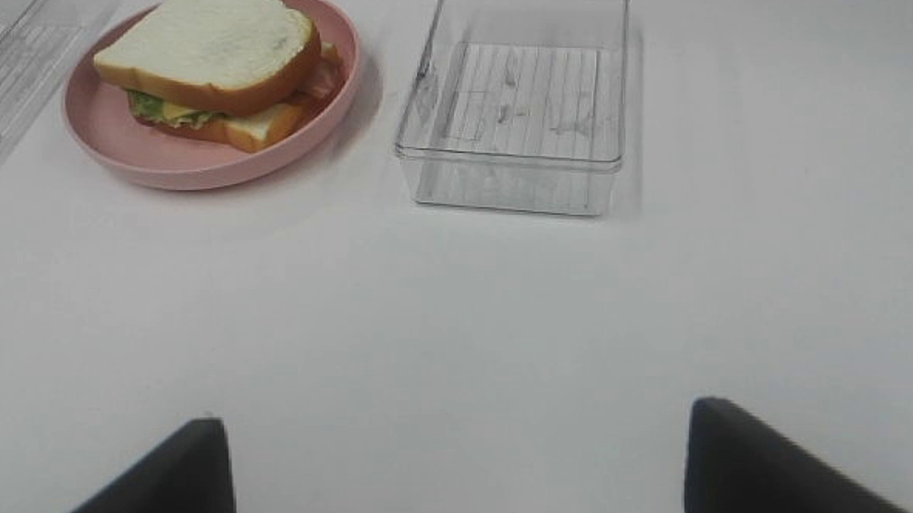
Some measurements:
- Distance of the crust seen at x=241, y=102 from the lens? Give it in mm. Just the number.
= 489
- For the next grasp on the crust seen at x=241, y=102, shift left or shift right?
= left
